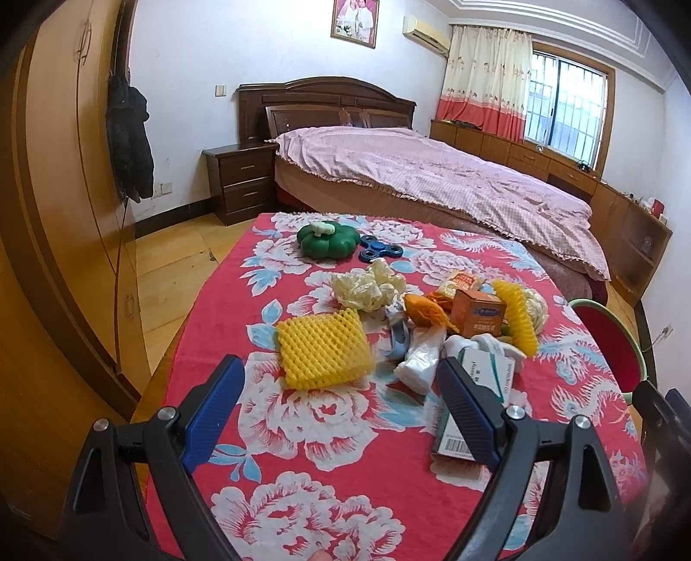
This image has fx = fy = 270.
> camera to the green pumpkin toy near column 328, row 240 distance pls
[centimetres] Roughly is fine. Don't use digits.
Thirty-seven centimetres.
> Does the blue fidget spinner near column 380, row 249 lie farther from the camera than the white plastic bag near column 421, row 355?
Yep.
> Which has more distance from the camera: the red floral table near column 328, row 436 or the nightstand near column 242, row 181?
The nightstand.
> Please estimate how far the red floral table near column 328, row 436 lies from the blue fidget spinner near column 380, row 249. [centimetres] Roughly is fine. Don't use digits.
Twenty-eight centimetres.
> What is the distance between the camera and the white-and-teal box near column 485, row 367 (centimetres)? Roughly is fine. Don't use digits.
Eighteen centimetres.
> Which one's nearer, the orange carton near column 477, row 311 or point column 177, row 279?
The orange carton near column 477, row 311.
